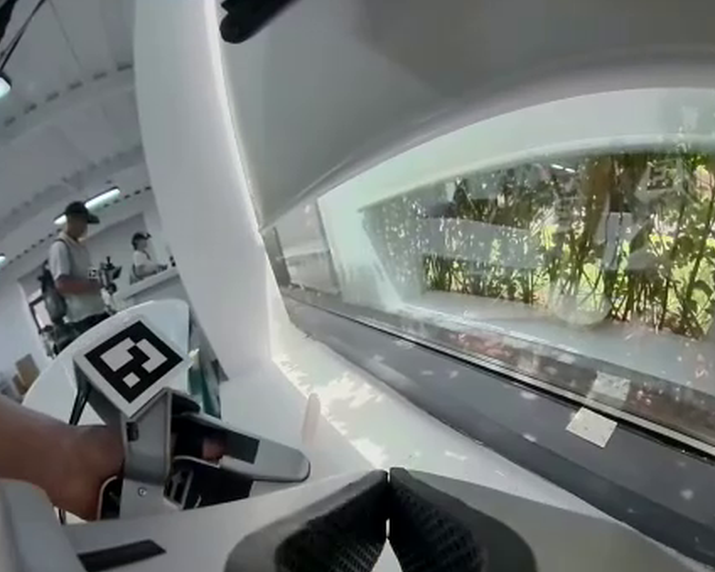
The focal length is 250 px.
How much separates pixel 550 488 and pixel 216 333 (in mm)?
722

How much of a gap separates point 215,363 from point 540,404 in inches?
29.92

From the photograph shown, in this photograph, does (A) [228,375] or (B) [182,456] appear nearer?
(B) [182,456]

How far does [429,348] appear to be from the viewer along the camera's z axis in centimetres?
39.7

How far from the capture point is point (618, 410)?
157 millimetres

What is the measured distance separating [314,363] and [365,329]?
0.144m

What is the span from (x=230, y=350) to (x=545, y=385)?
69.0 centimetres

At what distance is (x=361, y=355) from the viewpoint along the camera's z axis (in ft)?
1.533

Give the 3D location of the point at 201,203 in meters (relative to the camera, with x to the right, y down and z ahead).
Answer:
(-0.371, -0.208, 0.575)

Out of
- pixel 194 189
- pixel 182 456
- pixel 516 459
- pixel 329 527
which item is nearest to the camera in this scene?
pixel 329 527

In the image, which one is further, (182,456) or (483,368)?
(483,368)

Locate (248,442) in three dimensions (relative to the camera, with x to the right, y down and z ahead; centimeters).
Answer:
(-8.5, 11.3, 16.1)

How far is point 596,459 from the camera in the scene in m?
0.126

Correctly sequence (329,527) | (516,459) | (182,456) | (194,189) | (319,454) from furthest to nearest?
1. (194,189)
2. (319,454)
3. (516,459)
4. (182,456)
5. (329,527)

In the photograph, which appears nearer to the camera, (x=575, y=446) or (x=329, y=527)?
(x=329, y=527)

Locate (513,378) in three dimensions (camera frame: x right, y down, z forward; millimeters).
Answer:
(192, 108, 264)

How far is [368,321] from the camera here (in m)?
0.584

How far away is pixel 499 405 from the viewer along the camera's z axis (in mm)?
230

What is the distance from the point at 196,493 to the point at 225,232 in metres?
0.586

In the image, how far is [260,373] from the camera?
0.601 metres

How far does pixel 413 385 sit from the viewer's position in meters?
0.331

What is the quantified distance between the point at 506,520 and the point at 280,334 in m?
0.705

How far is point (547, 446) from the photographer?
0.161m
